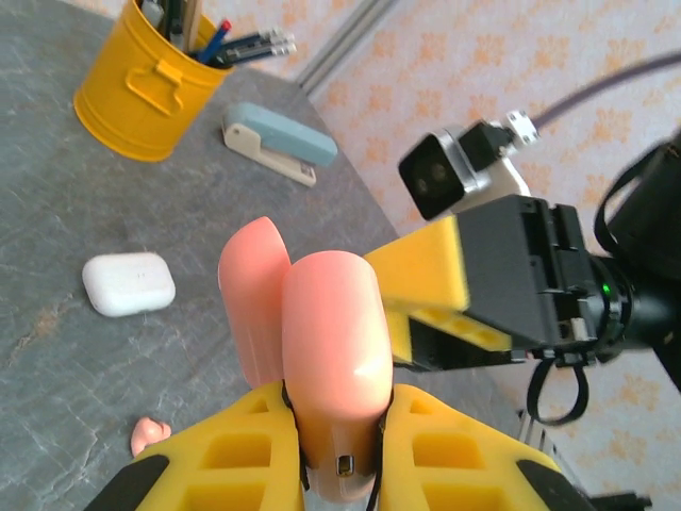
longest side of the stapler located at (263, 135) (millimetres) ... 147
the stapler located at (263, 135) / the yellow cup located at (143, 95) distance (millimetres) ... 182
farther from lens, the stapler located at (263, 135) or the yellow cup located at (143, 95) ... stapler
the stapler located at (263, 135) real width (millimetres) ... 64
